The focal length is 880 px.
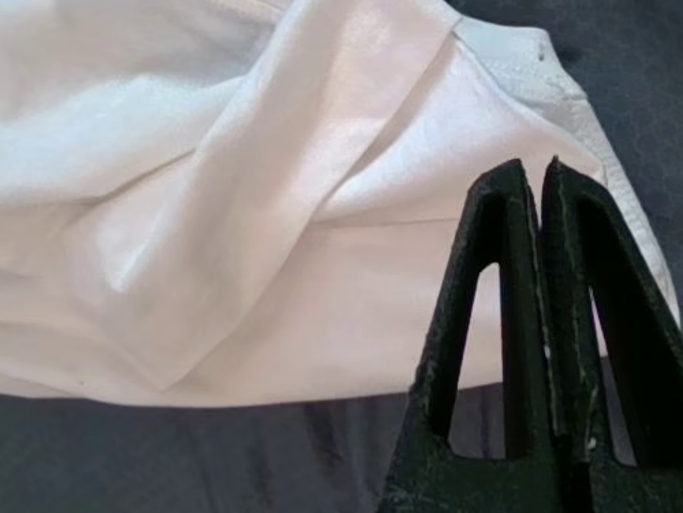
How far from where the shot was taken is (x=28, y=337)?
377 millimetres

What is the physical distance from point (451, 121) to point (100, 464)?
0.239m

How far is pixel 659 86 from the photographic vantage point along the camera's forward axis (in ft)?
0.885

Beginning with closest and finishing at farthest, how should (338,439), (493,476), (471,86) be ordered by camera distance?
(493,476)
(471,86)
(338,439)

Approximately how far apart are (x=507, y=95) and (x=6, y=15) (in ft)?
0.657

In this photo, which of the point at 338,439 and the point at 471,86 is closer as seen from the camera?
the point at 471,86

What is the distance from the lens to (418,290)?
29.6 cm

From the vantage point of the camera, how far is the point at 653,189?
0.274 metres

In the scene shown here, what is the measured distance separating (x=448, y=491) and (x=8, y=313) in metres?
0.326

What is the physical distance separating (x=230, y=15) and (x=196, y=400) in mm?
145

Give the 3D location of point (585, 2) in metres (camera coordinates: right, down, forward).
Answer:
(0.081, -0.084, 0.277)

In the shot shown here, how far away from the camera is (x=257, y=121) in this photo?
0.948 feet

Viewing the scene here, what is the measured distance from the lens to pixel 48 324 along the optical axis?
1.204 ft

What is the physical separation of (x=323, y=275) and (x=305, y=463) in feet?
0.291

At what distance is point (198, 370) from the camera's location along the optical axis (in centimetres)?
34.0

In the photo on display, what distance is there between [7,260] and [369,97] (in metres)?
0.171

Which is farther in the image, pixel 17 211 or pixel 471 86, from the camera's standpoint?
pixel 17 211

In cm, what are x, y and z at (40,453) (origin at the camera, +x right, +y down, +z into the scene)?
(-13.4, 8.8, 41.7)

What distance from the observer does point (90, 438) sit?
402 millimetres

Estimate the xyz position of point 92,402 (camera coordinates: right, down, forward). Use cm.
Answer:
(-10.6, 6.3, 39.7)

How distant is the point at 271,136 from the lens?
290mm

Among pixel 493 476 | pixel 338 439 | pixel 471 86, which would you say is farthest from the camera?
pixel 338 439
